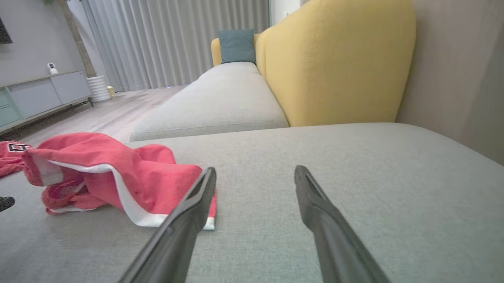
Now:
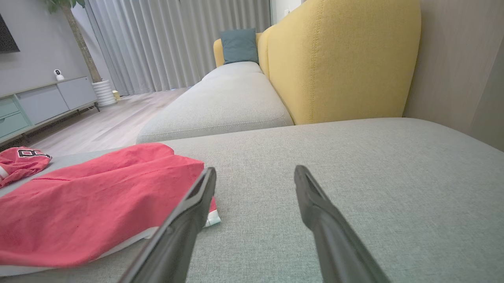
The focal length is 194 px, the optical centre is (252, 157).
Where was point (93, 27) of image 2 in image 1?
[90, 21]
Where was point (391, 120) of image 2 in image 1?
[383, 124]
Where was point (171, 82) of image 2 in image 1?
[168, 79]
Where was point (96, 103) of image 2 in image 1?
[90, 98]
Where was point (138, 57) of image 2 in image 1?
[134, 53]
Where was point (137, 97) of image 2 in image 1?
[132, 94]
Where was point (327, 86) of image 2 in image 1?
[322, 89]
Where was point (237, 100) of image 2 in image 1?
[233, 100]
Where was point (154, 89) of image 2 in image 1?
[150, 86]
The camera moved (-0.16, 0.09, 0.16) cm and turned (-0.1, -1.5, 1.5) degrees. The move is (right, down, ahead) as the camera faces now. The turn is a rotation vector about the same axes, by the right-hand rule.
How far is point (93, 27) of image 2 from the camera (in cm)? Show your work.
In image 1: (90, 21)
Lens distortion: too large to triangulate
Estimated depth ≈ 310.6 cm
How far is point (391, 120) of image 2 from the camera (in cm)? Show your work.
In image 1: (383, 124)
Lens distortion: small
With the camera's turn undone = (383, 124) rotated by (0.1, 1.5, -1.5) degrees = (390, 119)
Shift in x = 390 − 391 = -1 px, too small to triangulate
Estimated depth ≈ 45.1 cm
